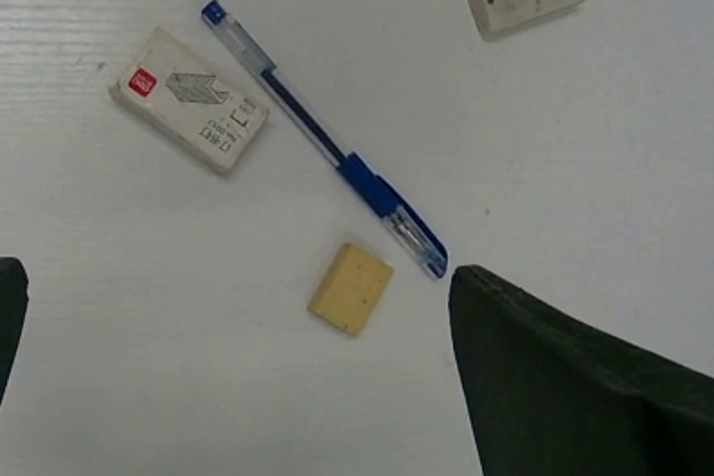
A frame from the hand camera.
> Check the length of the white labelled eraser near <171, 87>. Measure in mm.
~53 millimetres
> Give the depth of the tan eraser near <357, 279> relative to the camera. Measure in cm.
~28.5 centimetres
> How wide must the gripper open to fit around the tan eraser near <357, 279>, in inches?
~1.0 inches
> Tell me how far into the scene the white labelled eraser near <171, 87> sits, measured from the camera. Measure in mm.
~264 millimetres
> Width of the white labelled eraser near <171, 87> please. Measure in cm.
~3.1 centimetres
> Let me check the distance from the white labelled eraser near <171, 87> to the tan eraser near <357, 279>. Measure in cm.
~10.6 centimetres
